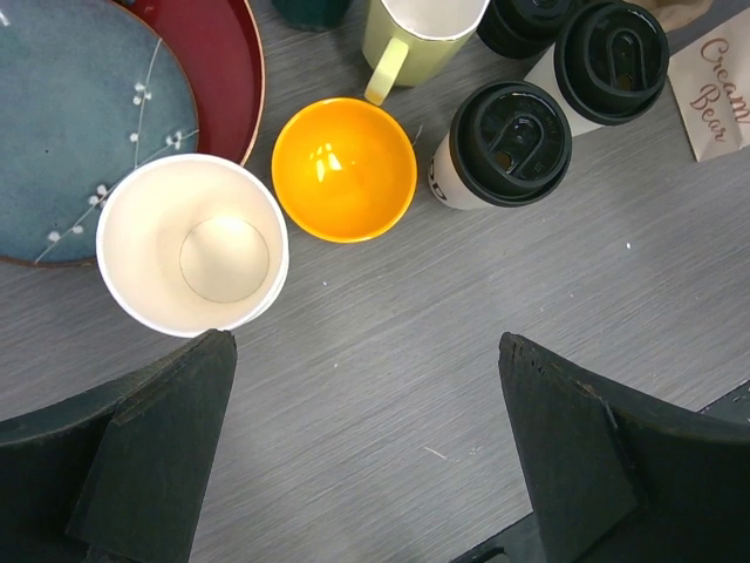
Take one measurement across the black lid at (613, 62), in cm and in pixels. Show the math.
Actual span ≈ 8.3 cm
Opposite edges: (554, 62), (667, 62)
Apparent span = 667 - 554 = 113 px
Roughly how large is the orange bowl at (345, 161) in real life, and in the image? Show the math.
Actual span ≈ 11.1 cm
Opposite edges: (272, 170), (416, 170)
Apparent span = 416 - 272 = 144 px
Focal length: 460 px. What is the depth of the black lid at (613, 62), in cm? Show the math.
Distance = focal length * actual span / apparent span = 460 * 8.3 / 113 = 33.8 cm
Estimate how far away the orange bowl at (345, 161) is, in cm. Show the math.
Distance = focal length * actual span / apparent span = 460 * 11.1 / 144 = 35.5 cm
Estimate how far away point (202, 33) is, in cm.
38.2
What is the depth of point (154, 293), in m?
0.254
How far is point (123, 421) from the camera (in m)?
0.082
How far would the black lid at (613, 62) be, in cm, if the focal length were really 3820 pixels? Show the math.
Distance = focal length * actual span / apparent span = 3820 * 8.3 / 113 = 280.6 cm
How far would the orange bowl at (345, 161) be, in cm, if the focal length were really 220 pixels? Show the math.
Distance = focal length * actual span / apparent span = 220 * 11.1 / 144 = 17.0 cm
